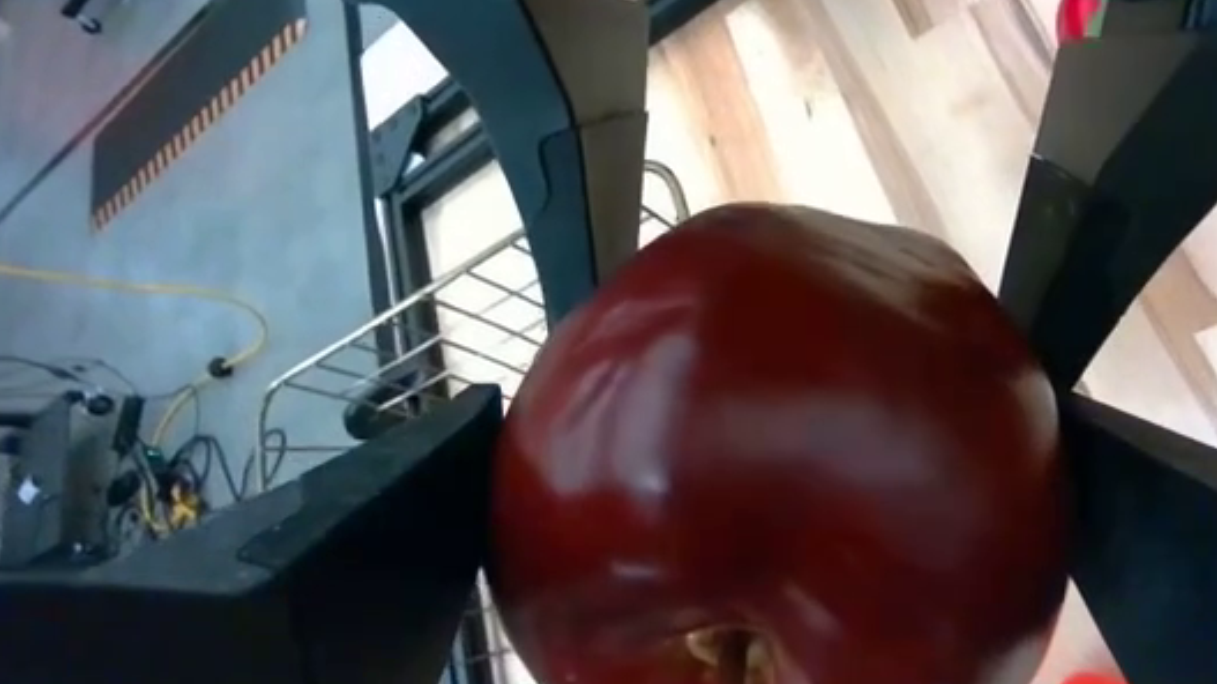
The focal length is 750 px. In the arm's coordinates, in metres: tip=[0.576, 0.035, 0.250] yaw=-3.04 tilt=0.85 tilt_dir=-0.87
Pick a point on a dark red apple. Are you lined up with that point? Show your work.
Dark red apple: pixel (779, 440)
Where the gripper would land if lowered vertically: (770, 417)
Offset right in the picture: about 0.017 m
Offset up in the picture: about -0.007 m
Picture right, in the arm's axes = (cos(yaw), sin(yaw)) = (cos(-3.04), sin(-3.04)) = (-0.995, -0.101)
Picture up, in the arm's axes = (-sin(yaw), cos(yaw)) = (0.101, -0.995)
Move = offset right * picture right + offset up * picture up = 0.017 * (-0.995, -0.101) + (-0.007) * (0.101, -0.995) = (-0.018, 0.005) m
New position = tip + move = (0.576, 0.035) + (-0.018, 0.005) = (0.558, 0.040) m
Distance to move = sqrt((-0.018)^2 + 0.005^2) = 0.019 m
Lined up (within 0.02 m)? 0.019 < 0.02, so yes
